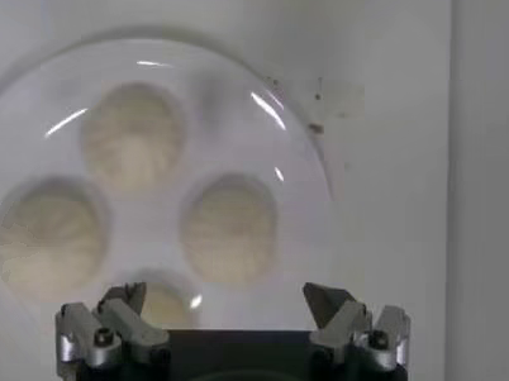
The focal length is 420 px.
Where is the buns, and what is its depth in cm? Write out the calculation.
Position in the image: (133, 133)
Edge pixels: (94, 175), (170, 100)
Span in the image = √((170 - 94)² + (175 - 100)²) = 107 px
Real span ≈ 8.9 cm
Depth = focal length · real span / span in the image = 420 · 8.9 / 107 = 34.9 cm
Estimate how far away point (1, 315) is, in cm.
32.3
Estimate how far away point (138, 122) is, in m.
0.349
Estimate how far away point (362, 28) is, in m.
0.404
